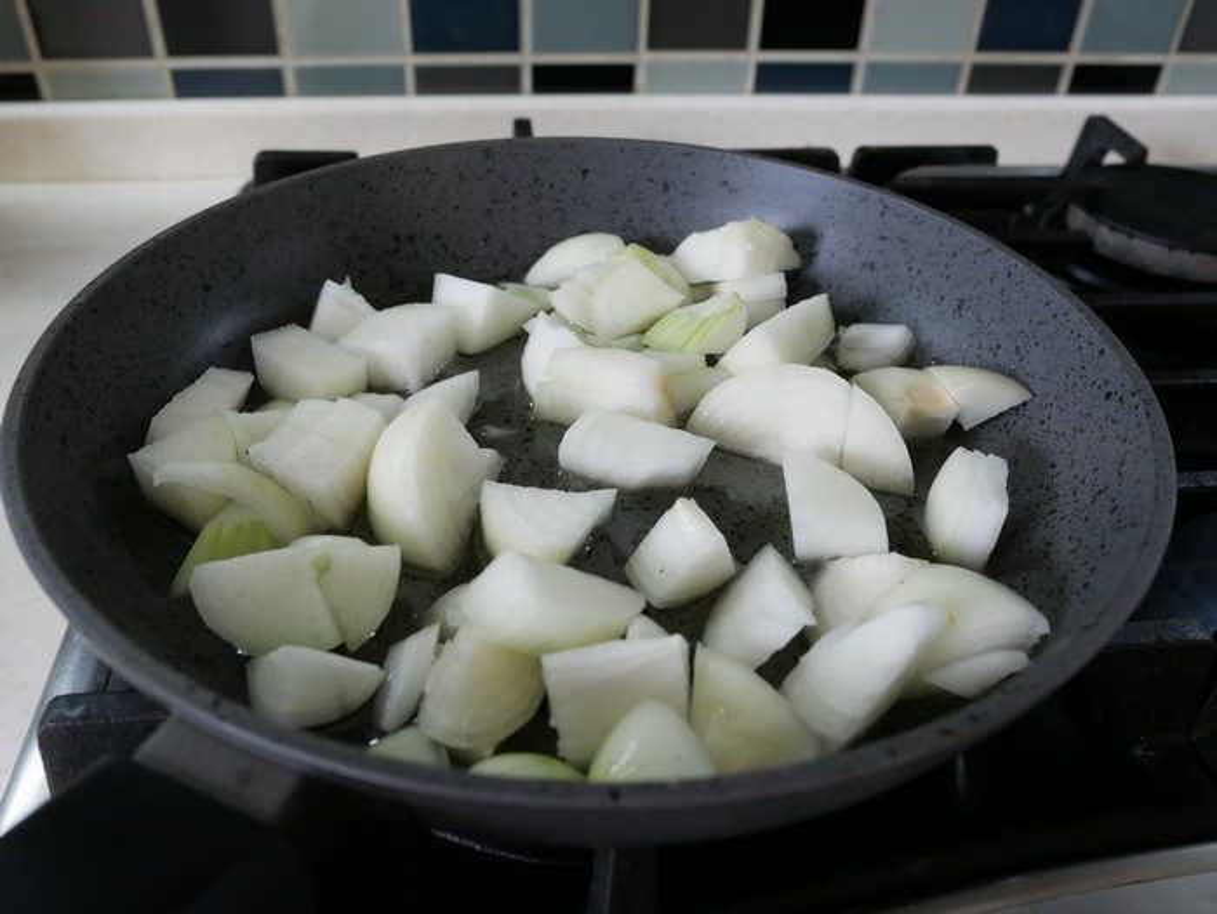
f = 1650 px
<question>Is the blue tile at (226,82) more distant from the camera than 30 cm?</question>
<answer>yes</answer>
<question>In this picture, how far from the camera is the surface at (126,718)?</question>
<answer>Its depth is about 42.8 cm.</answer>
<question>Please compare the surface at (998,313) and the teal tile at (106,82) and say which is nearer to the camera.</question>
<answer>The surface at (998,313), by the look of it.</answer>
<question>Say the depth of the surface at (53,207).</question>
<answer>Maybe 65.4 cm.</answer>
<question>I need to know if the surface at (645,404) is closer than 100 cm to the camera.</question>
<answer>yes</answer>
